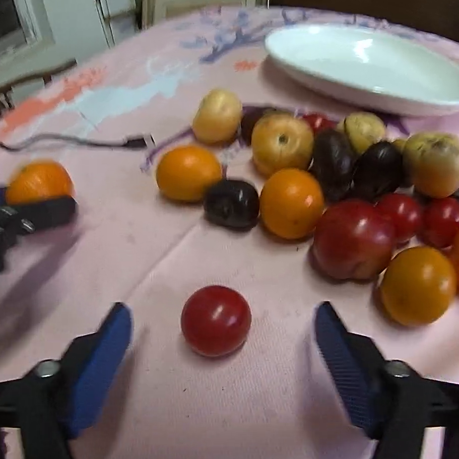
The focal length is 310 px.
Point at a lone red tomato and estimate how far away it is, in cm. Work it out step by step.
Location: (216, 320)
Opposite edges: (182, 311), (248, 332)
Span in pixels = √((248 - 182)² + (332 - 311)²) = 69 px
Physical span ≈ 2.9 cm
Depth = focal length · physical span / span in pixels = 310 · 2.9 / 69 = 13.0 cm
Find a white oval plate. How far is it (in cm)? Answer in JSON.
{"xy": [369, 72], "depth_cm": 31.3}
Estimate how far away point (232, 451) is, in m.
0.103
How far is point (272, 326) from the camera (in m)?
0.142
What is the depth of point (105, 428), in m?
0.111
